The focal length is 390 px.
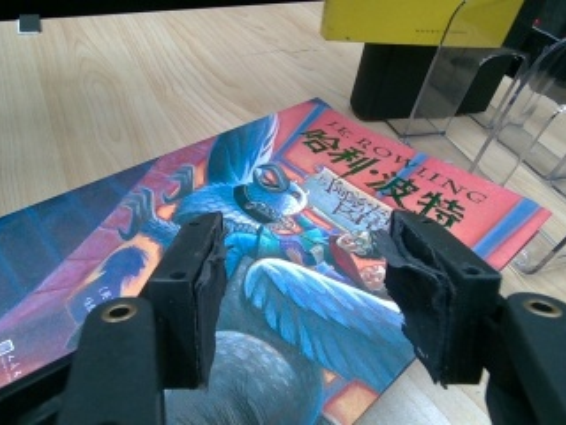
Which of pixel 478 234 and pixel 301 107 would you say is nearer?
pixel 478 234

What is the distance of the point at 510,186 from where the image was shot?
0.326 metres

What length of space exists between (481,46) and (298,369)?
11.87 inches

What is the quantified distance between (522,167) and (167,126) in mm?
317

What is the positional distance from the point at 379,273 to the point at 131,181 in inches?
5.29

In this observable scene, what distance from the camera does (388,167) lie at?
22.9 cm

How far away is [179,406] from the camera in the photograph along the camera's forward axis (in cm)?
12.8

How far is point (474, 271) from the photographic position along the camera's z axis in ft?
0.241

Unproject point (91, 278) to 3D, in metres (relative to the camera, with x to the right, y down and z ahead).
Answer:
(-0.080, 0.028, 0.158)

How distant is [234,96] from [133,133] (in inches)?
4.24

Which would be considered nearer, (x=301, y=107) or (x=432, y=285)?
(x=432, y=285)

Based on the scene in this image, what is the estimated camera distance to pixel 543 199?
318 mm

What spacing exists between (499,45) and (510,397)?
33.7cm

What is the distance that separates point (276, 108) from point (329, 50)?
16.6 cm

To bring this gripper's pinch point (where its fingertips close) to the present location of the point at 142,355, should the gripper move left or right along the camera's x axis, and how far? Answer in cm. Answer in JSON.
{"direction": "left", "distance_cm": 2.7}

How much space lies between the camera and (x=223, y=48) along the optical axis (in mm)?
445

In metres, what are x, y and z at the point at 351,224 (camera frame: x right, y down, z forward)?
(0.034, 0.006, 0.194)

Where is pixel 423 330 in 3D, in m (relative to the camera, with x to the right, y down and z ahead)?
(0.030, 0.025, 0.083)

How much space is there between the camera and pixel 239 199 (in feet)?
0.662

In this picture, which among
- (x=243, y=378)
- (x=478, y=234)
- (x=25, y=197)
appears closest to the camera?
(x=243, y=378)

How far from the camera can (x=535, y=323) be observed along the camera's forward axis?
0.062 meters

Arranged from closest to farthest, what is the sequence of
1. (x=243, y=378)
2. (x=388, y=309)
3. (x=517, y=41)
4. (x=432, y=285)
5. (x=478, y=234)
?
(x=432, y=285), (x=243, y=378), (x=388, y=309), (x=478, y=234), (x=517, y=41)

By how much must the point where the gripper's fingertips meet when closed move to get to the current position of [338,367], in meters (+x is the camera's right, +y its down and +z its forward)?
(0.014, 0.049, 0.029)

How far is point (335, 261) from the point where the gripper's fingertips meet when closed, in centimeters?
6.8

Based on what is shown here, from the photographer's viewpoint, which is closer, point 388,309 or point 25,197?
point 388,309

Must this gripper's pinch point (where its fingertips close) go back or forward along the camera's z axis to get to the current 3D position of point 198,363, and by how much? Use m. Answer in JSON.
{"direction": "back", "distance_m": 0.040}

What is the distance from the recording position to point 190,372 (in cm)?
7.2
